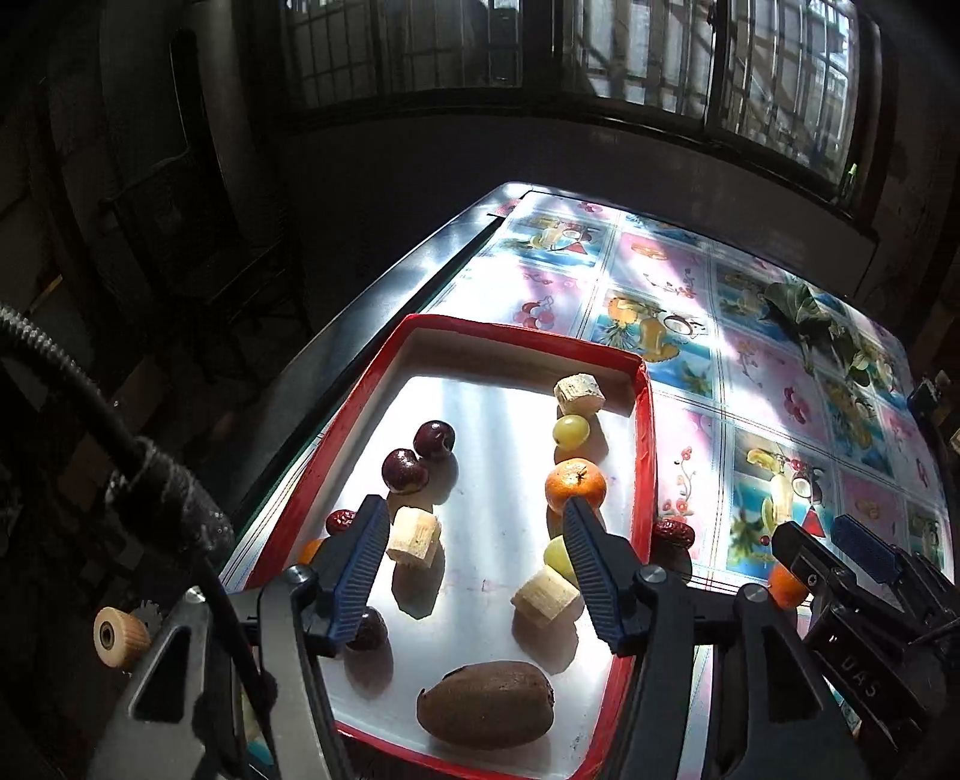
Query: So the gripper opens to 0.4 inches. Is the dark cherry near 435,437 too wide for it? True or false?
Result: True.
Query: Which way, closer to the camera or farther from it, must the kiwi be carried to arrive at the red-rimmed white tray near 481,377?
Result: farther
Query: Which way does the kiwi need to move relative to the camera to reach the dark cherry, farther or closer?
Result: farther
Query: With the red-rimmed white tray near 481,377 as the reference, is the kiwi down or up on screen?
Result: down
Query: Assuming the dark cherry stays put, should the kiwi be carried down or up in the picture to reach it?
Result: up
